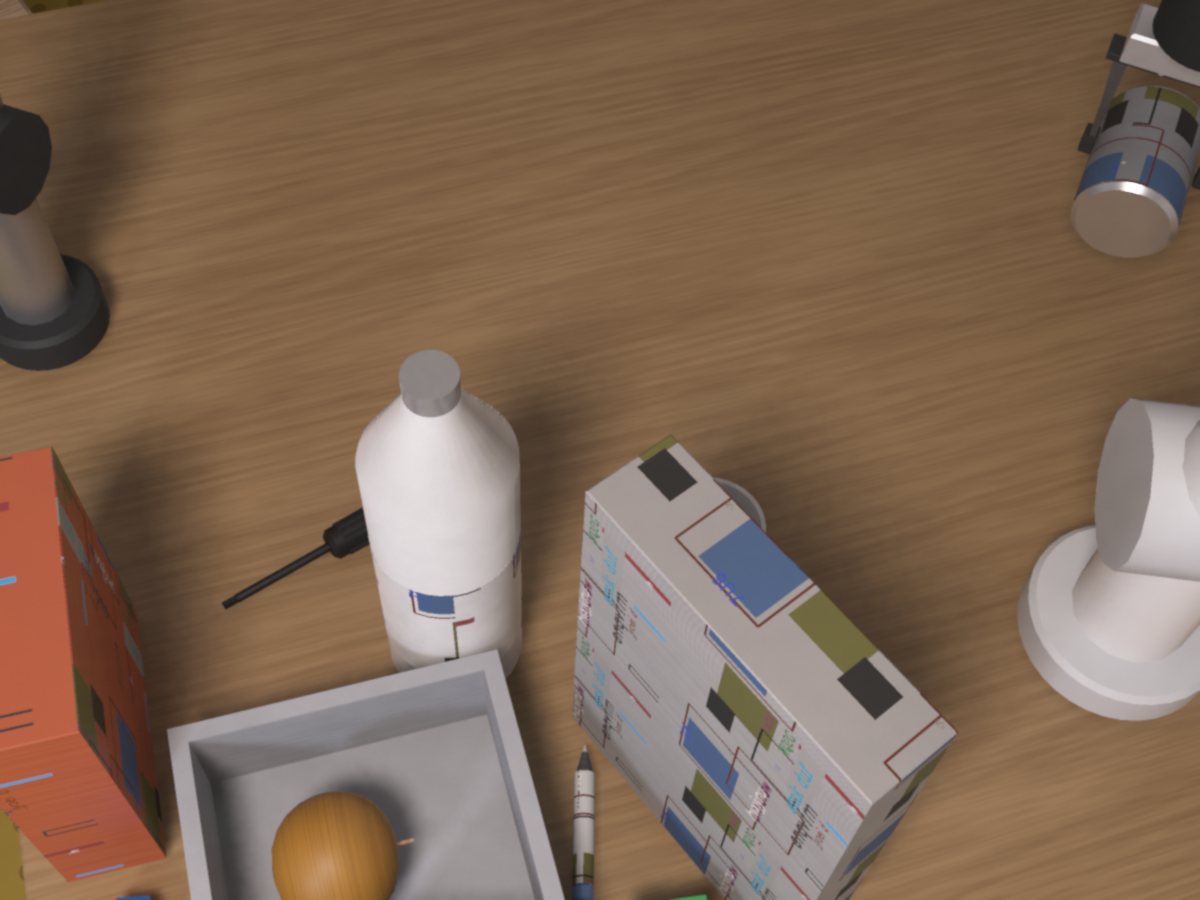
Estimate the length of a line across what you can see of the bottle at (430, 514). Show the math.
True size ≈ 8.3 cm
Edge pixels: (365, 515), (519, 513)
Size in pixels = sqrt((519 - 365)^2 + (515 - 513)^2) = 154 px
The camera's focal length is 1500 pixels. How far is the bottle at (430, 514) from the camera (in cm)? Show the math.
Distance from the camera = focal length * true size / size in pixels = 1500 * 8.3 / 154 = 80.8 cm
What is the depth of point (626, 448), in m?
1.091
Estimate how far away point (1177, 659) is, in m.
0.981
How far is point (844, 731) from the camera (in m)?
0.673
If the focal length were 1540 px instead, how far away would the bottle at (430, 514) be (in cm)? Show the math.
Distance from the camera = focal length * true size / size in pixels = 1540 * 8.3 / 154 = 83.0 cm
